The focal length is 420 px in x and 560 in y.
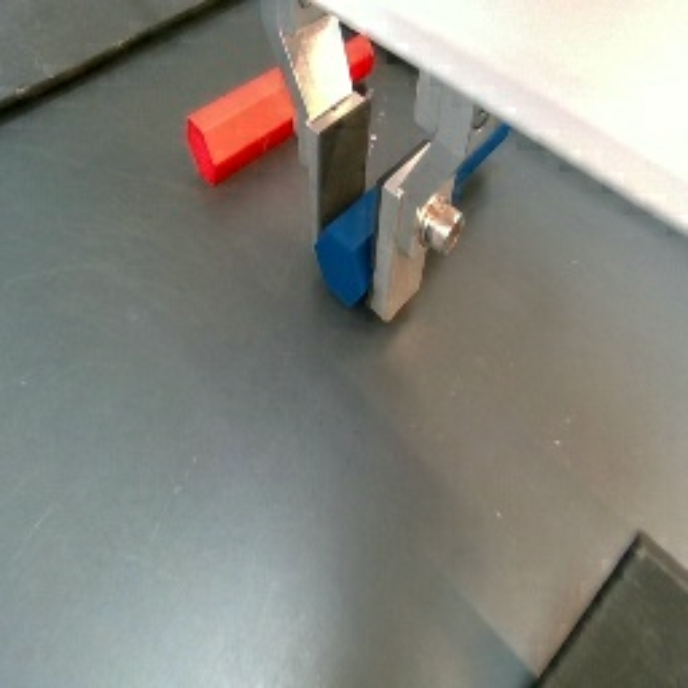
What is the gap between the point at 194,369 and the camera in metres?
0.139

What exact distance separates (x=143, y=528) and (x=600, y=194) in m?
0.205

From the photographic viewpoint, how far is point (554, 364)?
0.142 meters

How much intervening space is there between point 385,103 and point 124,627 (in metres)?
0.202

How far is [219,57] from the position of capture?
23.7cm

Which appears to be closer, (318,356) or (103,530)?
(103,530)

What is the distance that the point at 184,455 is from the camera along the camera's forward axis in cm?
12.4

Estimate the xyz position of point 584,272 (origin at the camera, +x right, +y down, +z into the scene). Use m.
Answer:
(0.097, -0.022, 0.163)

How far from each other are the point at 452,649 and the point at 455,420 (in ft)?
0.161

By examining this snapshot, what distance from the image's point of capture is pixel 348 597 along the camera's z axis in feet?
0.351

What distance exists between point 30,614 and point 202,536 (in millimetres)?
43

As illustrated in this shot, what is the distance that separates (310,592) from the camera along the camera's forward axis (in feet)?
0.352

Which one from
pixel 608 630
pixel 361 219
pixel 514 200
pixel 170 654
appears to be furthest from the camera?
pixel 514 200

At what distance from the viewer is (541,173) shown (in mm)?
192

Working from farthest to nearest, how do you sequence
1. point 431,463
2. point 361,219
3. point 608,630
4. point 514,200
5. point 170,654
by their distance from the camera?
1. point 514,200
2. point 361,219
3. point 431,463
4. point 170,654
5. point 608,630

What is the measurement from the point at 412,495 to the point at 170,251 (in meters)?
0.114

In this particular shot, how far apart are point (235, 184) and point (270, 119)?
0.026 metres

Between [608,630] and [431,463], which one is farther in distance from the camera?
[431,463]

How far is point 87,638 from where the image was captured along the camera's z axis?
0.102 m

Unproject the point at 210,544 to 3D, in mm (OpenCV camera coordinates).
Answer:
(-34, 40, 113)

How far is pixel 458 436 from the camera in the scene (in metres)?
0.129

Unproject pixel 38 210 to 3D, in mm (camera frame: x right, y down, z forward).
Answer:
(-124, -43, 174)

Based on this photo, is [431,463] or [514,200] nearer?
[431,463]
